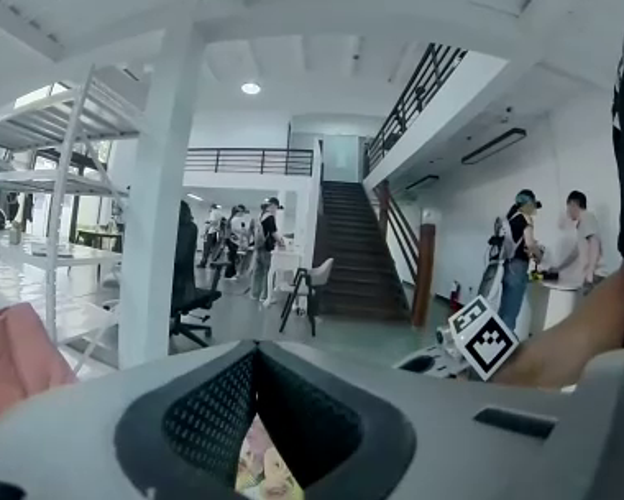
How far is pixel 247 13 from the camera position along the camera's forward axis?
3.642 ft

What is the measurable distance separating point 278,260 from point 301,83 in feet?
17.75

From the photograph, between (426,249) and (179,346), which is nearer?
(179,346)

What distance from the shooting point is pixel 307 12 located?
1.14 metres

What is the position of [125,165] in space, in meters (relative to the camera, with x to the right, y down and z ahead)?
(-5.253, -2.368, 5.478)

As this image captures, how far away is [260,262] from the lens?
349.6cm

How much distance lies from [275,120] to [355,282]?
4741mm

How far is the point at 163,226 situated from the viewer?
1.23 metres

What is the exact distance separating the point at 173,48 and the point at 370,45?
219.13 inches

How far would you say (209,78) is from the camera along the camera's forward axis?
5700mm

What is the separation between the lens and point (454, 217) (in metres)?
4.53

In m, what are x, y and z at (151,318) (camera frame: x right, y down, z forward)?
(-0.889, 0.420, 1.211)

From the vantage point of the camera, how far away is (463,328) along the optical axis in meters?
0.32

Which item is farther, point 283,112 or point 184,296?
point 283,112

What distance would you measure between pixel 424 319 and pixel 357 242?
5.926 ft

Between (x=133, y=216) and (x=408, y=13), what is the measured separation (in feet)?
6.80

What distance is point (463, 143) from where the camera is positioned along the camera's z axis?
3403mm

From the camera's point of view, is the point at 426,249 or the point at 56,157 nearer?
the point at 426,249

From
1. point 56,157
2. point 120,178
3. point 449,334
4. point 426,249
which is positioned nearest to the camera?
point 449,334

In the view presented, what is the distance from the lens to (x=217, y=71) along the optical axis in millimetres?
5555

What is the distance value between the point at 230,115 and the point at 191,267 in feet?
19.63

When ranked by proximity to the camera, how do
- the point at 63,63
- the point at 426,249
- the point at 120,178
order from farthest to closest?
the point at 120,178 > the point at 426,249 > the point at 63,63

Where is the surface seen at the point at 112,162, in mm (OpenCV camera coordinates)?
(-5749, -2509, 5402)
